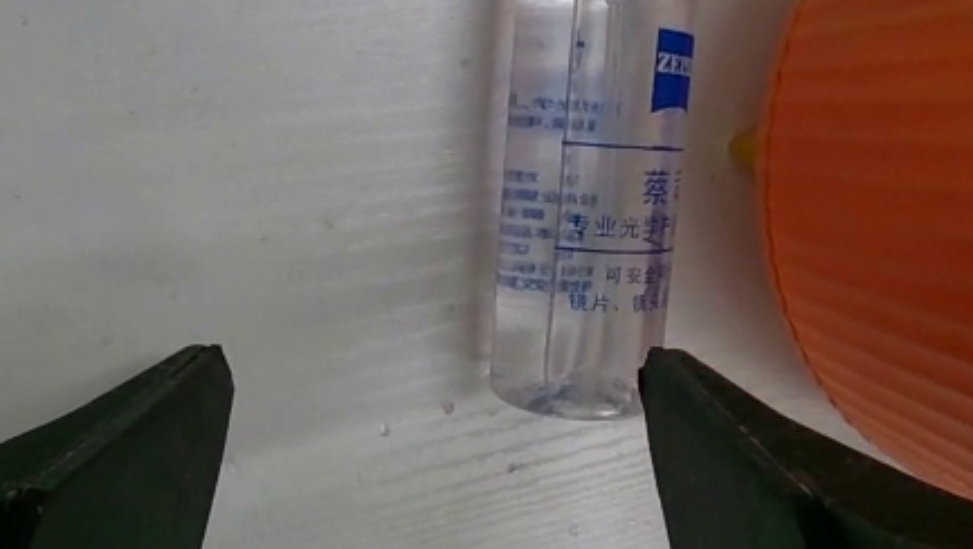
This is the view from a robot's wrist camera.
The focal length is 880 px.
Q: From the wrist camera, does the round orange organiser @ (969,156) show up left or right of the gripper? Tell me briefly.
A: Hmm, right.
